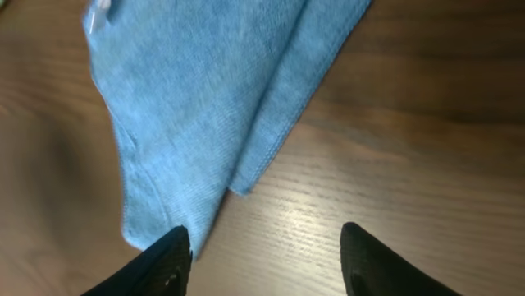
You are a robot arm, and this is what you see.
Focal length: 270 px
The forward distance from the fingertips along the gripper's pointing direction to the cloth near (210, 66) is 87 mm.
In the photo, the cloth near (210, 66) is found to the left of the gripper.
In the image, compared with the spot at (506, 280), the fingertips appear higher.
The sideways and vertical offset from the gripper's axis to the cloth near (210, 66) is 29 mm left and 50 mm up.
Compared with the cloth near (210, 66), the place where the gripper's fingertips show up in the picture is lower.
